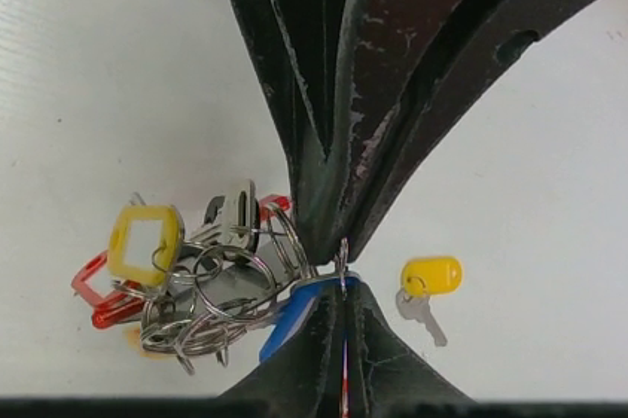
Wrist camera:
If something struck the yellow-tagged key near 424,277 on its left as seen in the photo, would the yellow-tagged key near 424,277 move toward the middle or the edge of the frame? Answer: The edge
Should a planner that only sees the right half of the picture be able to grasp the yellow-tagged key near 424,277? Answer: Yes
With one ping from a sonar on the camera, would it pick up the echo off the yellow tag near 148,234 before the one off the yellow-tagged key near 424,277? Answer: Yes
